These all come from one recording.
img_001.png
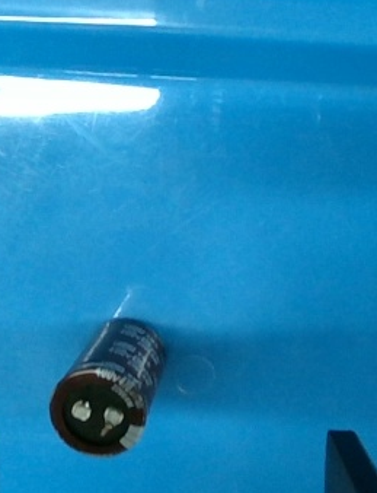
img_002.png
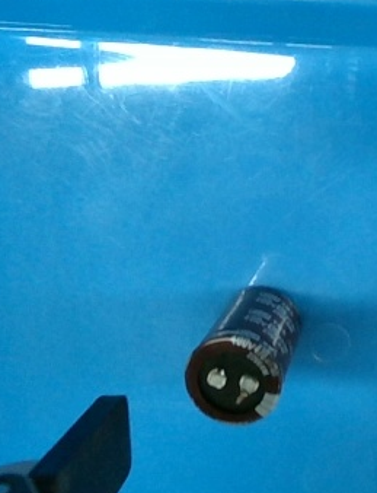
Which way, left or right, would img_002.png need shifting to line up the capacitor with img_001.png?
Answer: left
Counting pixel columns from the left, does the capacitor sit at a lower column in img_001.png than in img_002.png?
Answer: yes
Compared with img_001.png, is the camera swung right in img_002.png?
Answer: no
